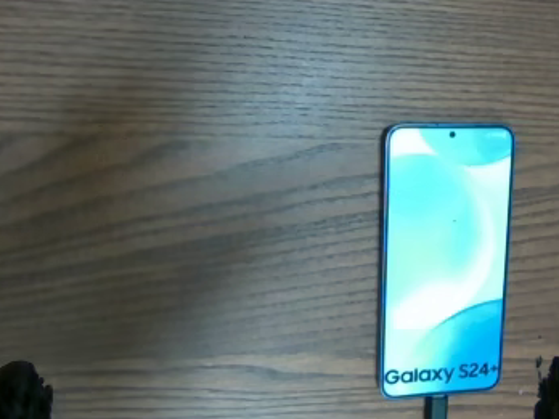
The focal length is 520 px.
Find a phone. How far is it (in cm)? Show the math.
Location: (448, 161)
Opposite edges: (441, 394), (449, 124)
Size in the image = sqrt((449 - 441)**2 + (394 - 124)**2) = 270 px
Actual size ~ 15.7 cm
Distance = focal length * actual size / size in the image = 520 * 15.7 / 270 = 30.2 cm
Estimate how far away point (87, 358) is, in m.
0.277
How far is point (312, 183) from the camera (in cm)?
28.4
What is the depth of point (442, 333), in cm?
30.2
